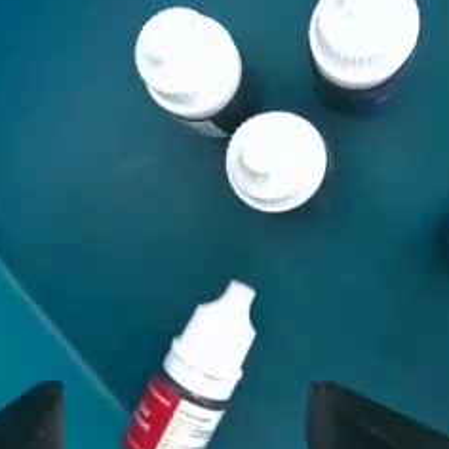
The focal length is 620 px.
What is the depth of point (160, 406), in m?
0.142
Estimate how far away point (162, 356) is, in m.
0.159
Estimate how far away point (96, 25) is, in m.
0.152
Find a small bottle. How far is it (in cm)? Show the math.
Position in the image: (183, 404)
Edge pixels: (164, 361), (229, 394)
Span in pixels = √((229 - 164)² + (394 - 361)²) = 73 px
Real span ≈ 1.6 cm
Distance = focal length · real span / span in pixels = 620 · 1.6 / 73 = 13.6 cm
